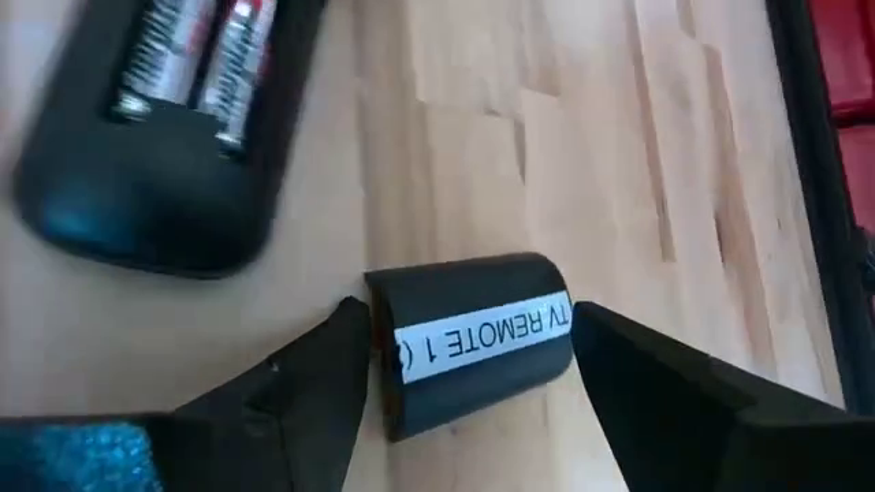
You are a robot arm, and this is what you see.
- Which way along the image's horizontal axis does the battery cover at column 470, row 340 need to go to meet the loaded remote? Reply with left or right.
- Left
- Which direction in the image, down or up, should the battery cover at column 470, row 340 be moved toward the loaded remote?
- Up
